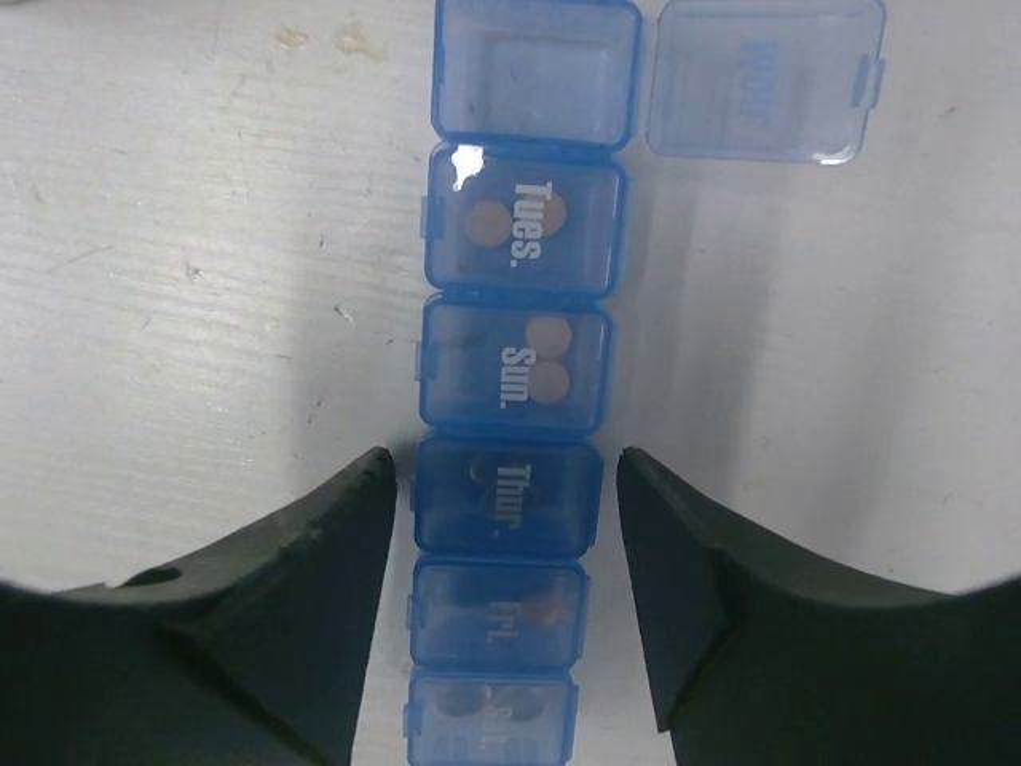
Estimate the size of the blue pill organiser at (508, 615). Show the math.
Actual size ≈ 4.0 cm
Edge pixels: (408, 611), (584, 619)
Apparent size = √((584 - 408)² + (619 - 611)²) = 176 px
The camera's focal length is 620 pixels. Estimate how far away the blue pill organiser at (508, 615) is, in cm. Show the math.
Distance = focal length · actual size / apparent size = 620 · 4.0 / 176 = 14.1 cm
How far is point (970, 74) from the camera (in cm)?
13.8
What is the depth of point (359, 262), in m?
0.141
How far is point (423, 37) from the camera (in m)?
0.132
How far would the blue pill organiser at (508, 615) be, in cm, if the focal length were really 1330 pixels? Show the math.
Distance = focal length · actual size / apparent size = 1330 · 4.0 / 176 = 30.2 cm
